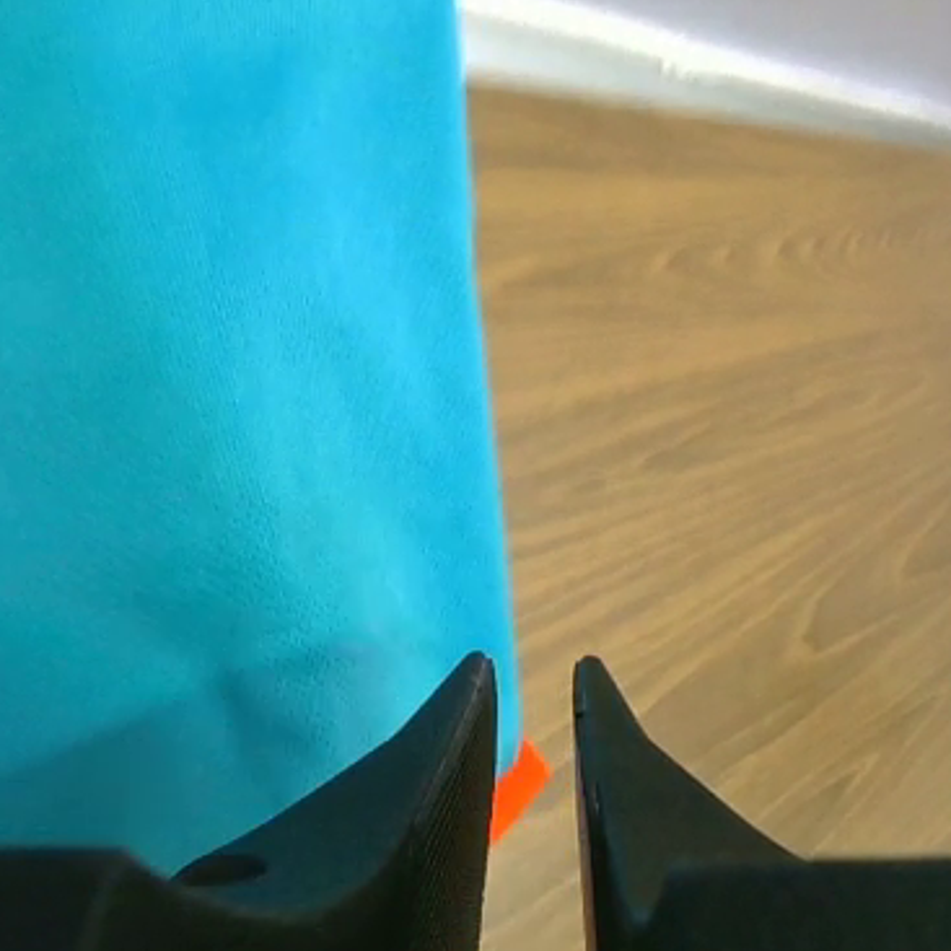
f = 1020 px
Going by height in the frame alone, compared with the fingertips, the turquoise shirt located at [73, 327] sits higher.
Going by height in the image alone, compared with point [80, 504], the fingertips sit lower.
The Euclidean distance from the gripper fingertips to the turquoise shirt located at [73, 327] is 8.8 cm.
